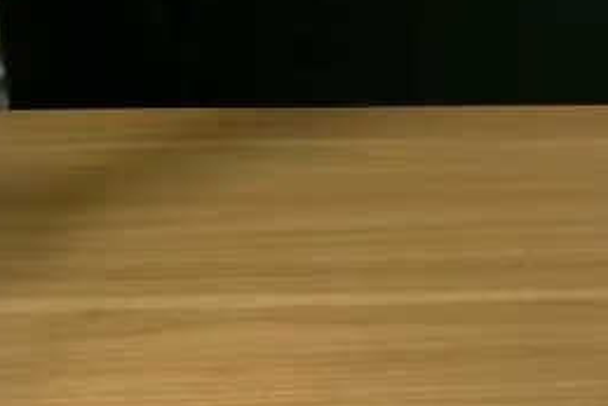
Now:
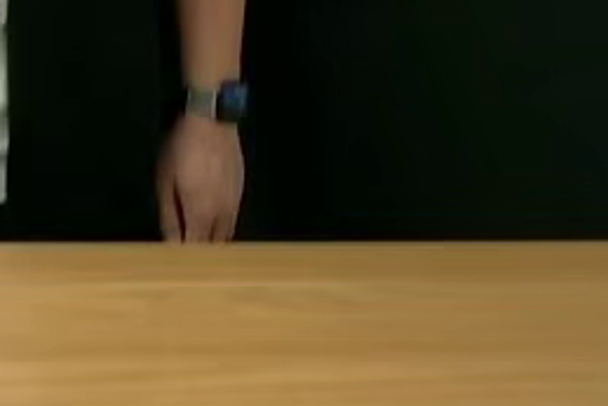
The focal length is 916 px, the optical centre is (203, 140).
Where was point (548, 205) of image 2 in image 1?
[571, 94]
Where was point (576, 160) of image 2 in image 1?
[601, 45]
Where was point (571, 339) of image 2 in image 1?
out of view
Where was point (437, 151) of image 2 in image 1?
[454, 35]
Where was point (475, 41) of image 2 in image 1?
out of view
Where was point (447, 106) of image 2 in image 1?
out of view
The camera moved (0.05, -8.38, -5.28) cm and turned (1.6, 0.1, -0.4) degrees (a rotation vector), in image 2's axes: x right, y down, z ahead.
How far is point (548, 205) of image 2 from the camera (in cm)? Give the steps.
Same point in image 1: (571, 94)
Lens distortion: small
Without the rotation = (571, 94) rotated by (-1.6, -0.1, 0.4) degrees = (569, 122)
Parallax in y = 122 - 205 = -83 px
Pixels from centre = 122 - 140 = -18 px
Depth = (focal length * move down - pixels from centre * move ahead) / parallax = (916 * (-8.38) - (-18) * (-5.28)) / (-83) = (-7676.08 - 95.04) / (-83) = -7771.12 / (-83) = 93.6 cm
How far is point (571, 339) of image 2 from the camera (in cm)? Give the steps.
Same point in image 1: out of view, so can't triangulate
Estimated depth ≈ 59.2 cm
